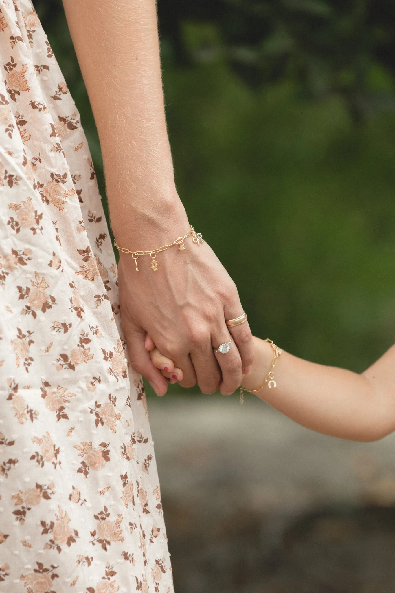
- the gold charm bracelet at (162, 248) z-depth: 67.4 cm.
